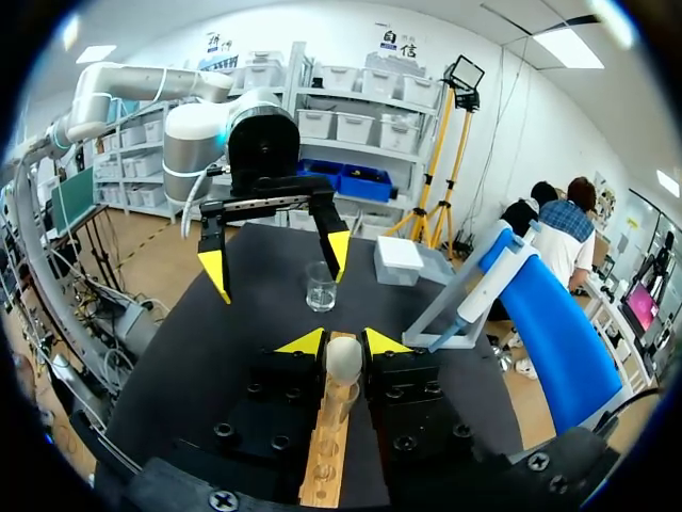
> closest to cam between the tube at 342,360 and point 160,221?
tube at 342,360
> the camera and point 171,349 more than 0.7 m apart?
no
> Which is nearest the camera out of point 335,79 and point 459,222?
point 335,79
